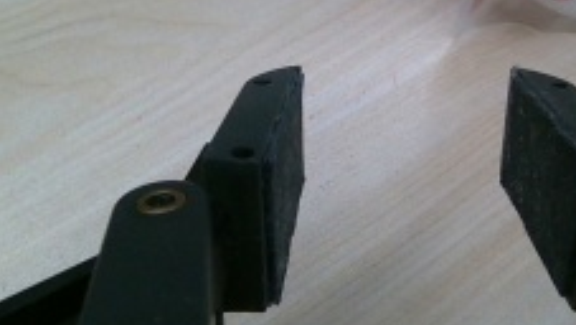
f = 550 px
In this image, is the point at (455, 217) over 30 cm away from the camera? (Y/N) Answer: N
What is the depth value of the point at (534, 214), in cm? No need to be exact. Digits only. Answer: 10
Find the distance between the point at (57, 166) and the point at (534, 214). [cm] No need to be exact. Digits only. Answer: 12
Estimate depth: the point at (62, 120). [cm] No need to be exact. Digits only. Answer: 16
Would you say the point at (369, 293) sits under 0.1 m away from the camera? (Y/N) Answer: N
